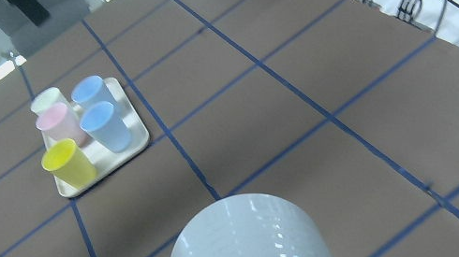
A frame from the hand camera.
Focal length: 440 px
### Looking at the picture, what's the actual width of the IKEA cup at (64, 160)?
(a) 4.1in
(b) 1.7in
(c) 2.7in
(c) 2.7in

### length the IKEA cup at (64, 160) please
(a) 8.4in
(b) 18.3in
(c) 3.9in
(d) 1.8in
(c) 3.9in

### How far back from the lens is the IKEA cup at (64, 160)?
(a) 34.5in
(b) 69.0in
(a) 34.5in

